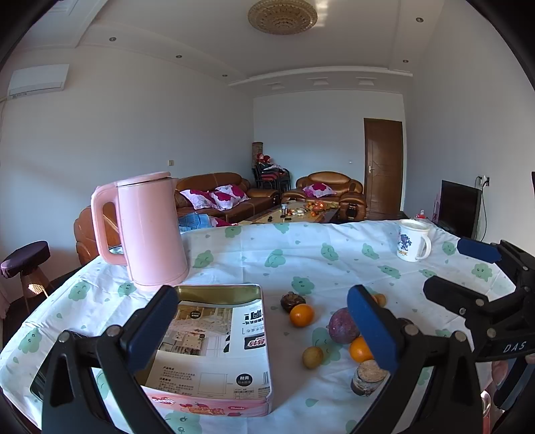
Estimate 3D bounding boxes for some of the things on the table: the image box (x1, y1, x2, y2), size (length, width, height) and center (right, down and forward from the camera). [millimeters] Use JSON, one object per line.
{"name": "small brown fruit", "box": [302, 346, 324, 369], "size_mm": [24, 20, 23], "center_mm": [56, 170, 197]}
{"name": "orange fruit", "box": [290, 303, 314, 327], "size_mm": [31, 20, 28], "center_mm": [51, 148, 270]}

